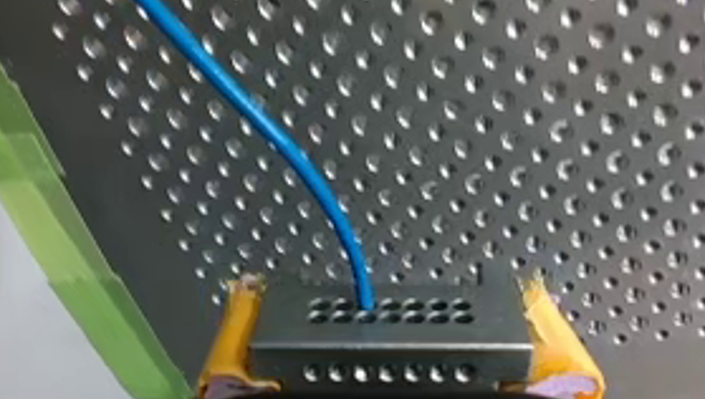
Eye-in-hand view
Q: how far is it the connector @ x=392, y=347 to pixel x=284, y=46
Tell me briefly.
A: About 22.4 cm, straight-line.
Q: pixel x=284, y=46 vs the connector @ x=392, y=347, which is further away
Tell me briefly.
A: Pixel x=284, y=46.
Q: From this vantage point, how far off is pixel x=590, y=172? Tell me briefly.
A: Roughly 32.3 cm from the viewpoint.
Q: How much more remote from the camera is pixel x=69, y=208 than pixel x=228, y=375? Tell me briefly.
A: Around 27.5 cm, I think.
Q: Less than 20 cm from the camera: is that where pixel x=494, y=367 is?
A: Yes.
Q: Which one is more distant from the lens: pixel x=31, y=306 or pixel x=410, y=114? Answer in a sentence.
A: Pixel x=31, y=306 is farther.
